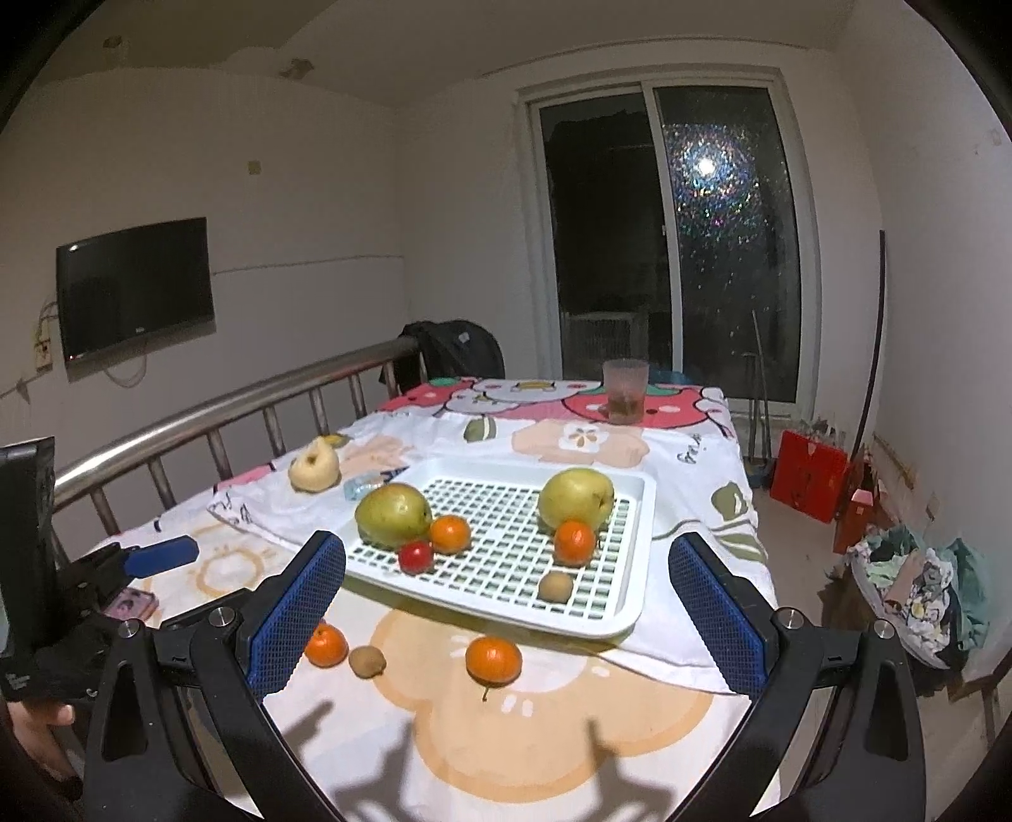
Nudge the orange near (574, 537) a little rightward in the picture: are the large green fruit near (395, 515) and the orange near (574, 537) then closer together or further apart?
further apart
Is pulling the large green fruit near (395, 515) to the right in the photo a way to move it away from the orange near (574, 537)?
no
